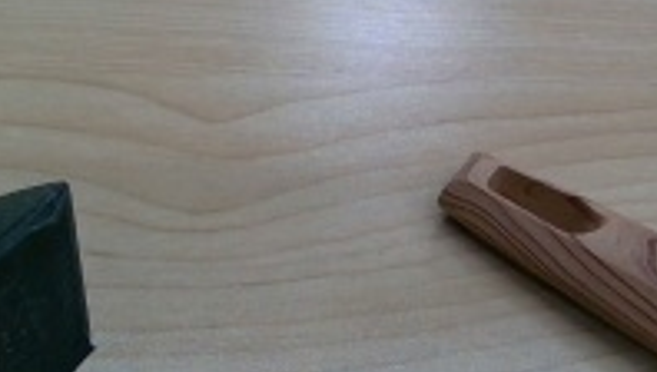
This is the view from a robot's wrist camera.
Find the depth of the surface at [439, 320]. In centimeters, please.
13.4 cm

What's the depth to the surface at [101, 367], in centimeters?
12.1 cm

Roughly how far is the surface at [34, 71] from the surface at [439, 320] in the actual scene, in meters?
0.104 m

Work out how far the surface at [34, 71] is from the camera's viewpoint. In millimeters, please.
164 mm

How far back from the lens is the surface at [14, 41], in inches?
6.7 in

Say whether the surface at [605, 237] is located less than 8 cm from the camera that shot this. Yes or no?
No

